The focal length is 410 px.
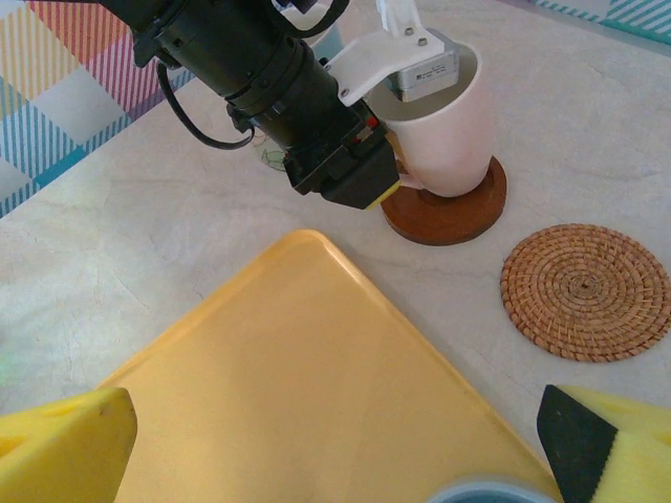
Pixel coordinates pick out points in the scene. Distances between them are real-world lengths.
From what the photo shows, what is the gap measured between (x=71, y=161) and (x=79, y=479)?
70.0cm

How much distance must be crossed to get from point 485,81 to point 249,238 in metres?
0.254

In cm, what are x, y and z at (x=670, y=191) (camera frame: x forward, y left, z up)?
(31.1, -25.9, 4.7)

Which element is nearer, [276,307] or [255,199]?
[276,307]

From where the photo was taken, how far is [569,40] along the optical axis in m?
0.419

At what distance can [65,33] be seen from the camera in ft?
1.772

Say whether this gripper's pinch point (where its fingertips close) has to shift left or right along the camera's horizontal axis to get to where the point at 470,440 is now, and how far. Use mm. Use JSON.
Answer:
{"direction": "right", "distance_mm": 89}

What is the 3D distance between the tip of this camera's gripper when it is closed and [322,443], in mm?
225

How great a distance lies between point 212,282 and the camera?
40.1 cm

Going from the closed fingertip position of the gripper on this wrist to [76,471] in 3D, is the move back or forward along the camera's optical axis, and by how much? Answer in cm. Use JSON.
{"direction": "back", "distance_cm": 1.9}

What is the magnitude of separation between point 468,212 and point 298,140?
16.1 centimetres

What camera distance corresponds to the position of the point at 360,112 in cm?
26.0

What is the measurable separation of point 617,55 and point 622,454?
0.453m

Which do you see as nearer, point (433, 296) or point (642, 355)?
point (642, 355)

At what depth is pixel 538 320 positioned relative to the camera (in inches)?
11.35

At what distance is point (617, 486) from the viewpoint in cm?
7.0

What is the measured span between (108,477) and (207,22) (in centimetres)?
20.1

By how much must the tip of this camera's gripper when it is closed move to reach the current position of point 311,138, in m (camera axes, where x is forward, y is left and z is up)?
(0.173, 0.014, 0.109)

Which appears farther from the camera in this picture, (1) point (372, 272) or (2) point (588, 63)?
(2) point (588, 63)

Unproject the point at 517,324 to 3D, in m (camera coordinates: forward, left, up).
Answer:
(0.292, -0.133, -0.051)

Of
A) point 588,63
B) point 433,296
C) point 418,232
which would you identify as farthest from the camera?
point 588,63

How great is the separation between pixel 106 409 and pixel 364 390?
24.1 cm

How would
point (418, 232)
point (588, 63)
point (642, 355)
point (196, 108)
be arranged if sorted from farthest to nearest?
point (196, 108), point (588, 63), point (418, 232), point (642, 355)

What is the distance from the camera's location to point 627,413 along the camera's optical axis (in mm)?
74

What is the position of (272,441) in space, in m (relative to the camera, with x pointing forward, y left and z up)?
(0.305, 0.044, -0.140)

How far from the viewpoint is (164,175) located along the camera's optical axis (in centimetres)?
51.1

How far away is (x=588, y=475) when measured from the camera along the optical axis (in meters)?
0.077
